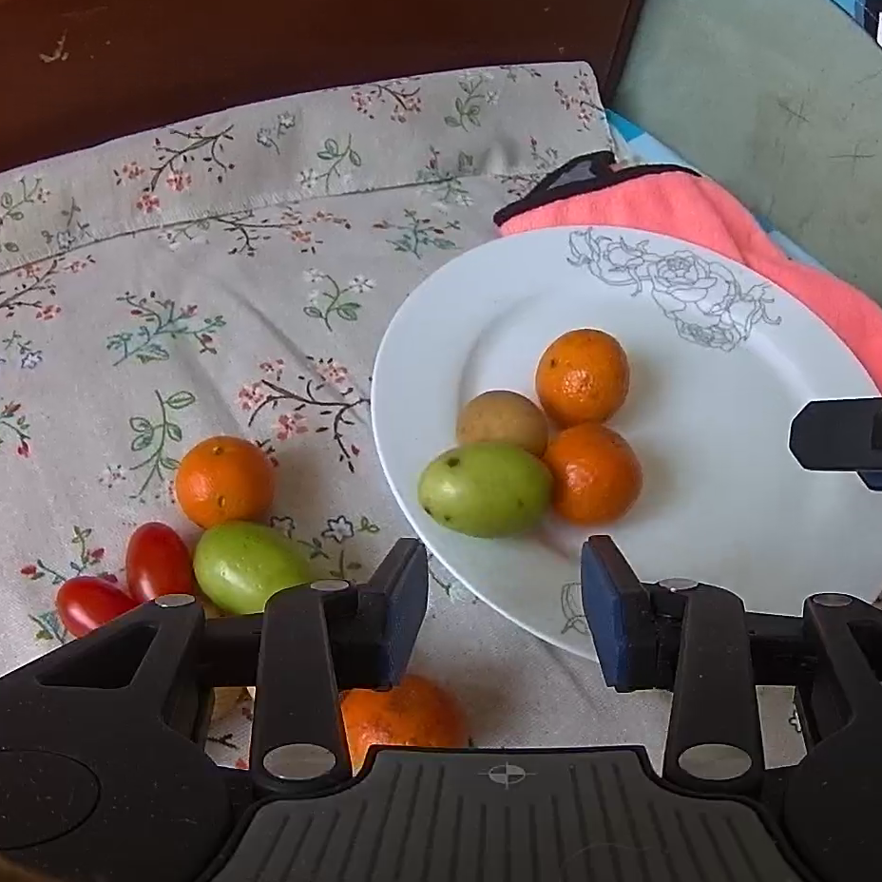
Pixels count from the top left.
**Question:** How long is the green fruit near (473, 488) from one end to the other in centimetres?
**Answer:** Roughly 3.8 cm.

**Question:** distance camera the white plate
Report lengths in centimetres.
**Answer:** Roughly 29.0 cm.

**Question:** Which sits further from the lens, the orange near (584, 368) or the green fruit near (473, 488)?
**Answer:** The orange.

